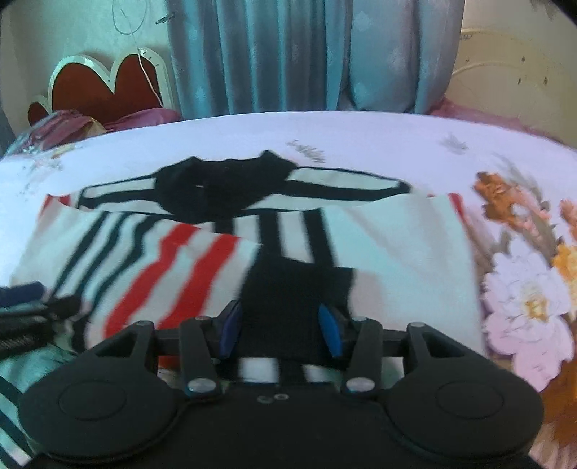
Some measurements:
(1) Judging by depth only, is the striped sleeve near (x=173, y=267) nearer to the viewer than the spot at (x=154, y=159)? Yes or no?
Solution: yes
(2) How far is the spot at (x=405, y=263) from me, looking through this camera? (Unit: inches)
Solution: 7.0 in
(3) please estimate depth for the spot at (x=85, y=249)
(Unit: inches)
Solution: 8.0 in
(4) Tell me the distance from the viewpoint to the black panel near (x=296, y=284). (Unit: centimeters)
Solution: 16.8 cm
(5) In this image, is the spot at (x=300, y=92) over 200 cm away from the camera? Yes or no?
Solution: no
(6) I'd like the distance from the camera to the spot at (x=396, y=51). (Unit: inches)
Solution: 36.5 in
